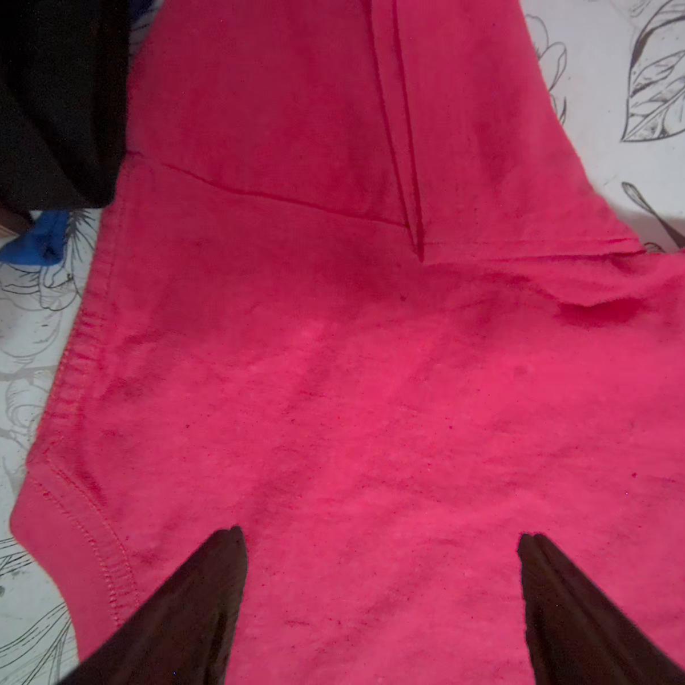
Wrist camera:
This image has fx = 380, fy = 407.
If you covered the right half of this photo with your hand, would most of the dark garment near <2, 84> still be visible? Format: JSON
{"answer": "yes"}
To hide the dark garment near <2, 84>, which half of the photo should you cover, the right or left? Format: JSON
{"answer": "left"}
